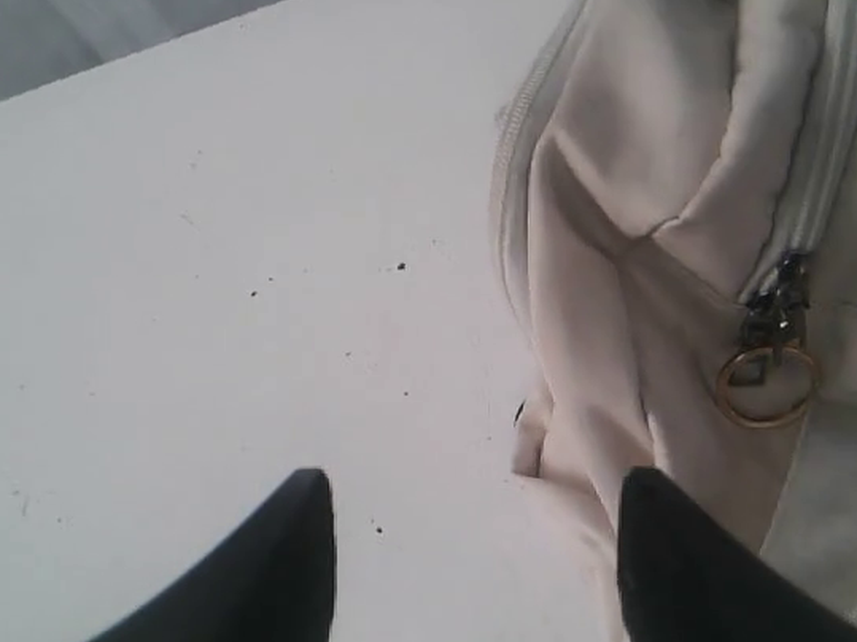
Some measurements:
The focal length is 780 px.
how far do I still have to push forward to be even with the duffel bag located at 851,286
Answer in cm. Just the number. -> 11.4
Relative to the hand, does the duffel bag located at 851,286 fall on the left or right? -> right
